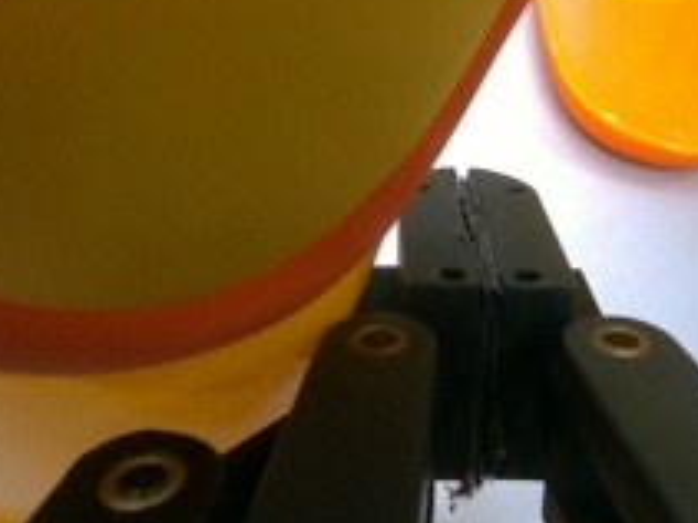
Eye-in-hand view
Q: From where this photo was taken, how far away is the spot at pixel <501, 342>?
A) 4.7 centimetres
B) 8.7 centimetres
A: B) 8.7 centimetres
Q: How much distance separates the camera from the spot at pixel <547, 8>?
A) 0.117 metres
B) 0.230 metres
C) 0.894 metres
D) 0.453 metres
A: B) 0.230 metres
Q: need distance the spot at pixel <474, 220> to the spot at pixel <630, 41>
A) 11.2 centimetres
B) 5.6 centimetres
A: A) 11.2 centimetres
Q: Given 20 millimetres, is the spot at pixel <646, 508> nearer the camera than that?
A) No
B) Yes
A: A) No
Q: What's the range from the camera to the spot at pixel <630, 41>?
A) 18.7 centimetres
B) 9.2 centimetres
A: A) 18.7 centimetres
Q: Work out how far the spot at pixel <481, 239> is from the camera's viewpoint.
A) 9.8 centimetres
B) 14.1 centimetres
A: A) 9.8 centimetres
